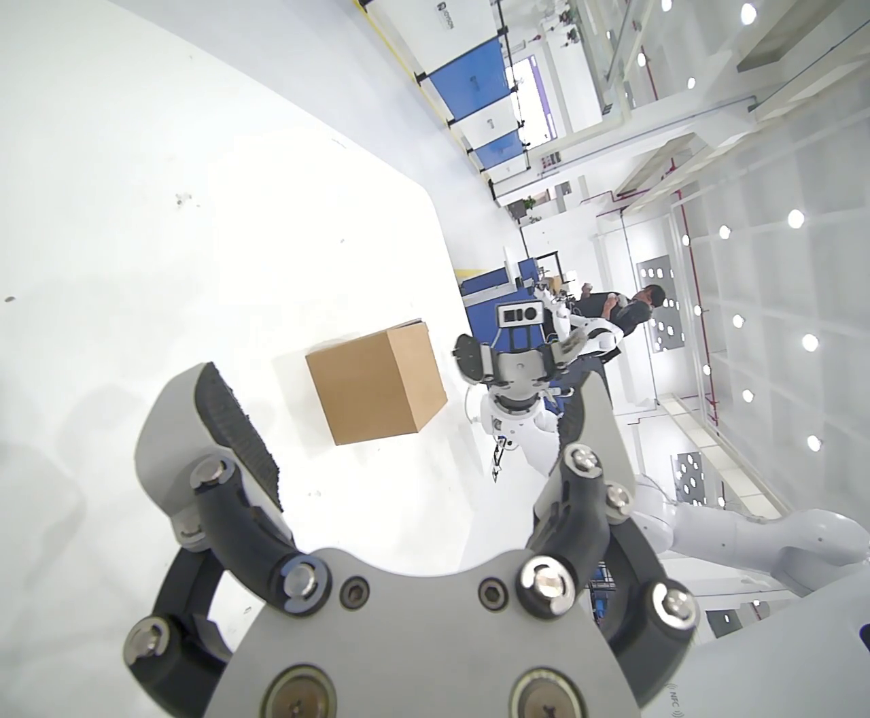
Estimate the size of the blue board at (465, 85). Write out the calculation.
True size ~ 76.6 cm
Opposite edges: (442, 98), (503, 65)
Apparent size = sqrt((503 - 442)**2 + (98 - 65)**2) = 69 px
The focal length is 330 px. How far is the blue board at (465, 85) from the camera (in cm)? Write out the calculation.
Distance = focal length * true size / apparent size = 330 * 76.6 / 69 = 366.3 cm
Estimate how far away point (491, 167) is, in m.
5.26
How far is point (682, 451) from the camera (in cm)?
577.1
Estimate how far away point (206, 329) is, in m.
0.20
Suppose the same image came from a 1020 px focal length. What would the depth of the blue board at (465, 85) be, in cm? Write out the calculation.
Distance = focal length * true size / apparent size = 1020 * 76.6 / 69 = 1132.3 cm
